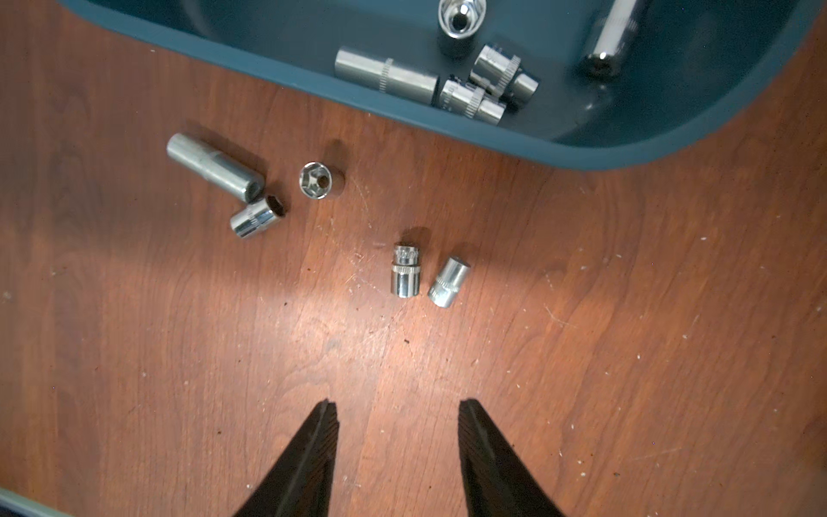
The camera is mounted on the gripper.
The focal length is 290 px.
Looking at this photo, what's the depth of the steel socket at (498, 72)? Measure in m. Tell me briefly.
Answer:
Roughly 0.126 m.
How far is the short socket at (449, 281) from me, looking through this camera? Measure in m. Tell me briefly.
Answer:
The depth is 0.149 m.
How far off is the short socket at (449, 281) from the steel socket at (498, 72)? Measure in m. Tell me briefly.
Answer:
~0.091 m
